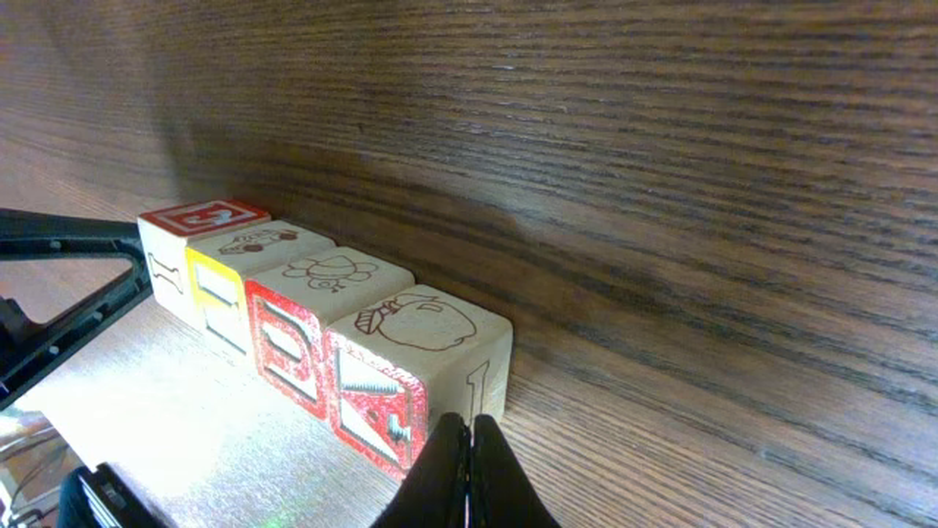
The gripper needs to line up with the red-lettered block at (304,294); what side-to-side move does that take? Tell me briefly. Answer: Probably 38 mm left.
What is the projected distance from the fingertips to the red-lettered block at (304,294) along the approach direction? Tell me briefly. Answer: Still 26 mm.
